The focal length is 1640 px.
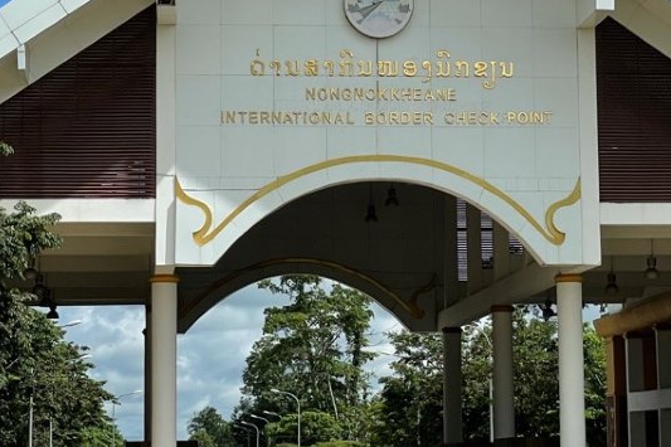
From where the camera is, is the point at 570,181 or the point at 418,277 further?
the point at 418,277

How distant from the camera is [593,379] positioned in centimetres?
6883

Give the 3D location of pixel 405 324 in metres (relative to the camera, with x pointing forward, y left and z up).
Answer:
(41.31, -1.78, -2.54)

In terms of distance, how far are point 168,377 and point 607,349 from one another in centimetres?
2129

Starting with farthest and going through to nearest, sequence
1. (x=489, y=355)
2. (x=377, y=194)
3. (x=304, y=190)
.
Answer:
(x=489, y=355) → (x=377, y=194) → (x=304, y=190)

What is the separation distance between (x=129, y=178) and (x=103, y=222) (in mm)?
796

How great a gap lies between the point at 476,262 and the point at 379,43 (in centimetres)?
1190

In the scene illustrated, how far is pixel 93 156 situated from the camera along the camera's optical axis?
85.0ft

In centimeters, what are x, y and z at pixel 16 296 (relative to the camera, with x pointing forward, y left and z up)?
(2285, 440, -101)

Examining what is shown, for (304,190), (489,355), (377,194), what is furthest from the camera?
(489,355)

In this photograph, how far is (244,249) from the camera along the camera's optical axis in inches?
1527

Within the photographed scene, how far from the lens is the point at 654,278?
111 feet

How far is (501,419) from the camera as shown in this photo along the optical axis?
1393 inches

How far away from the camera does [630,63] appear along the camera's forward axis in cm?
2675

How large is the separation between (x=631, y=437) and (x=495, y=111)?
19004 millimetres

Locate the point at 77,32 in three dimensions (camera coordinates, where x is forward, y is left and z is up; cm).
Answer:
(2588, 407, 302)

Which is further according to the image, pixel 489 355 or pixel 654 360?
pixel 489 355

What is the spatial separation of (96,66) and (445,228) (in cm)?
1478

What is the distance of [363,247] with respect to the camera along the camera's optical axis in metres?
39.7

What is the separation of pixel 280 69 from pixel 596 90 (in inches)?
203

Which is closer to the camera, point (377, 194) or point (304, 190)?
point (304, 190)

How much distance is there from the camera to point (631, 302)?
4141 cm

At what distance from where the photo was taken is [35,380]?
179ft
